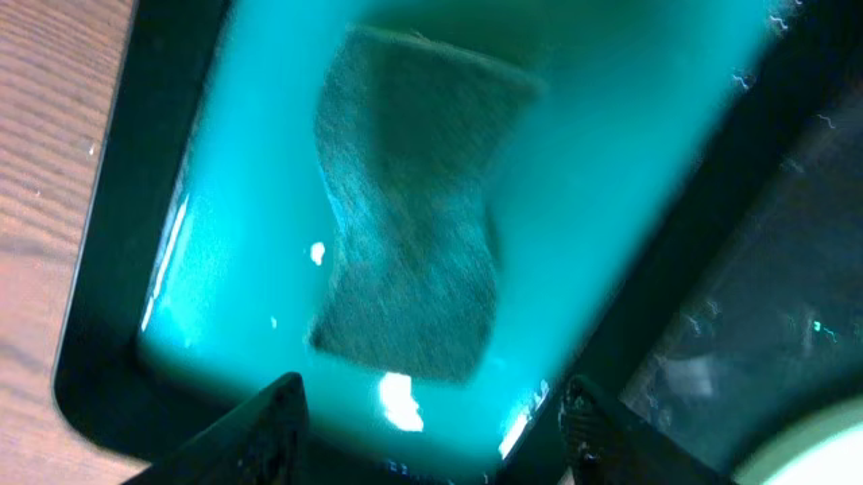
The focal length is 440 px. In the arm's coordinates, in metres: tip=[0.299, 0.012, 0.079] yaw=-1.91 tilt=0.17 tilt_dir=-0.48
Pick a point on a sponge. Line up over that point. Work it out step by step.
Sponge: at (424, 101)
Going straight down, the gripper lands at: (428, 290)
Error right in the image ~ -0.001 m
Error up in the image ~ 0.063 m
Image right, in the arm's axes = (cos(yaw), sin(yaw)) = (cos(-1.91), sin(-1.91)) = (-0.333, -0.943)
Image up, in the arm's axes = (-sin(yaw), cos(yaw)) = (0.943, -0.333)
Move = error right * image right + error up * image up = -0.001 * (-0.333, -0.943) + 0.063 * (0.943, -0.333) = (0.060, -0.020) m
Goal = tip + move = (0.299, 0.012) + (0.060, -0.020) = (0.359, -0.008) m
Length of the move = sqrt(0.060**2 + (-0.020)**2) = 0.063 m
Lined up to begin with (within 0.02 m)? 0.063 >= 0.02, so no
